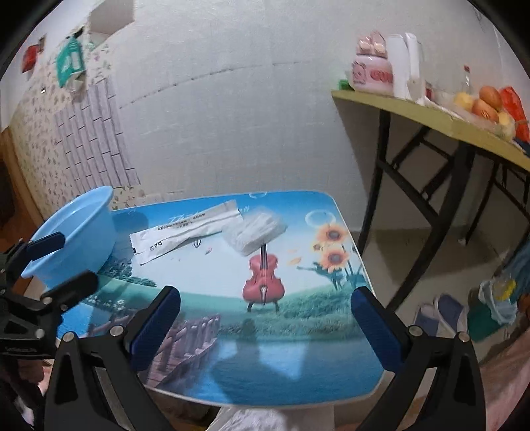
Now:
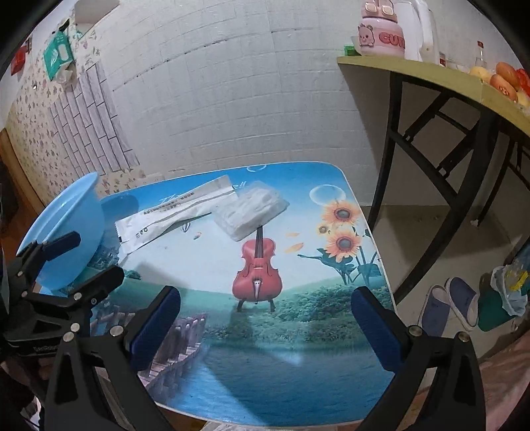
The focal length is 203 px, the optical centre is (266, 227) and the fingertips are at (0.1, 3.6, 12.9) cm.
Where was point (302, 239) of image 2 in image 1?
[300, 255]
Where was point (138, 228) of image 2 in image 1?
[152, 242]
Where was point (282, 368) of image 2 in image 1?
[288, 356]
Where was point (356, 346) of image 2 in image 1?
[348, 337]
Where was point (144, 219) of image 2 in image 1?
[158, 234]
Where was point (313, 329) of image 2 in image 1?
[311, 324]
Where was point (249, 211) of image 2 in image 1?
[255, 231]
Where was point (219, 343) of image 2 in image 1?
[232, 338]
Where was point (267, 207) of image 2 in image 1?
[270, 228]
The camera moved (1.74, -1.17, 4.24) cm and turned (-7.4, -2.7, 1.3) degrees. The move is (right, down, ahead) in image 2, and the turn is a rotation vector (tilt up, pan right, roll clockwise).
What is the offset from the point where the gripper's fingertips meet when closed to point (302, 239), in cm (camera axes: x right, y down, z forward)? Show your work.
In image 1: (300, 255)
Lens distortion: small
Without the rotation = (300, 255) rotated by (7.4, 2.7, -1.3) degrees = (310, 228)
Parallax in y = 228 - 239 = -11 px
Pixels from centre = 228 - 227 = 1 px
Depth = (focal length * move down - pixels from centre * move ahead) / parallax = (203 * (-1.17) - 1 * 4.24) / (-11) = (-237.51 - 4.24) / (-11) = -241.75 / (-11) = 22.0 cm
Right of the camera = (x - centre x) * depth / focal length = (302 - 266) * 22.0 / 203 = 3.9 cm
Down from the camera = (y - centre y) * depth / focal length = (239 - 227) * 22.0 / 203 = 1.3 cm
Offset = (right, down, depth) - fingertips = (3.9, 1.3, 22.0) - (0.1, 3.6, 12.9) = (3.8, -2.3, 9.1) cm
Between the fingers? no
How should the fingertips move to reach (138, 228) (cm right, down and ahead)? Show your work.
In image 1: (152, 242)
Lens distortion: too large to triangulate
Depth by eye: about 24.1 cm
Right of the camera: about -17.7 cm
Down from the camera: about 0.2 cm
Offset = (right, down, depth) - fingertips = (-17.7, 0.2, 24.1) - (0.1, 3.6, 12.9) = (-17.8, -3.4, 11.2) cm
Between the fingers? no
